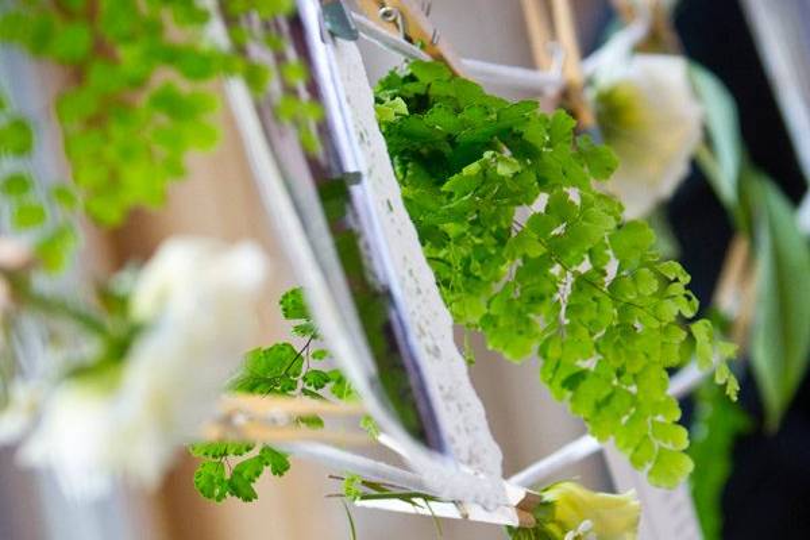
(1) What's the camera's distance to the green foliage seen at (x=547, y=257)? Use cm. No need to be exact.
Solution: 75 cm
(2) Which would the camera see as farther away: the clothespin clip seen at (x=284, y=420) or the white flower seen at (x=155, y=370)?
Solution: the clothespin clip
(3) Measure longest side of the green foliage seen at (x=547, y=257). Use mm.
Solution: 207 mm
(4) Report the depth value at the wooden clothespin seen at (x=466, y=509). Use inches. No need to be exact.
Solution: 29 in
